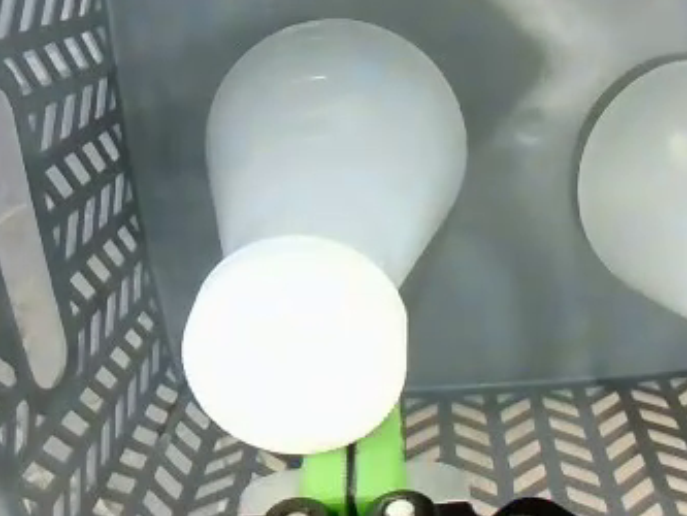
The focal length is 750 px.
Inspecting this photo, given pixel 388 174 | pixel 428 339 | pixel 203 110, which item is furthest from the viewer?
pixel 428 339

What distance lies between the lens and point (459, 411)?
276 millimetres

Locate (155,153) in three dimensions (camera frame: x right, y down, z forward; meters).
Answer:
(-0.066, -0.036, 0.255)

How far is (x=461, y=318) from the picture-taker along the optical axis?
0.274 metres

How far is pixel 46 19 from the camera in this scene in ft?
0.645

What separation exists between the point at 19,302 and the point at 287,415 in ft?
0.317

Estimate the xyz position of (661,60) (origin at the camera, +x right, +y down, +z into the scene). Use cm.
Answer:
(10.7, -6.4, 23.1)

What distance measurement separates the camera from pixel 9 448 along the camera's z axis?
175mm

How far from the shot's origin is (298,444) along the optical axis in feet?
0.417

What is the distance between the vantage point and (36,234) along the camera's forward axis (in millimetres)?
193

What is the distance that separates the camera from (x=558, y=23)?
228 mm

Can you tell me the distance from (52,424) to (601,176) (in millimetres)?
184

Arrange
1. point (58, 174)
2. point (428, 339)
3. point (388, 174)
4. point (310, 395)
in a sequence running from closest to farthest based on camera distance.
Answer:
point (310, 395), point (388, 174), point (58, 174), point (428, 339)

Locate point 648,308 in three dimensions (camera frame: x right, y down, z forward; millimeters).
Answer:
(115, 20, 267)

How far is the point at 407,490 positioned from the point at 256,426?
28 mm

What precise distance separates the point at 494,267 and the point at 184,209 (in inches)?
4.42

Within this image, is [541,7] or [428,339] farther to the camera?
[428,339]

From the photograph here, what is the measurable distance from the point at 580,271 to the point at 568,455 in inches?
2.57

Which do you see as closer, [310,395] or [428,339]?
[310,395]

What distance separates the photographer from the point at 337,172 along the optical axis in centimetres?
15.8

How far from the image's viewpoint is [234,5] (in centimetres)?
23.3

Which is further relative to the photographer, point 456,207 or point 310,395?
point 456,207

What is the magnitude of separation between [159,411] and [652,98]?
8.02 inches
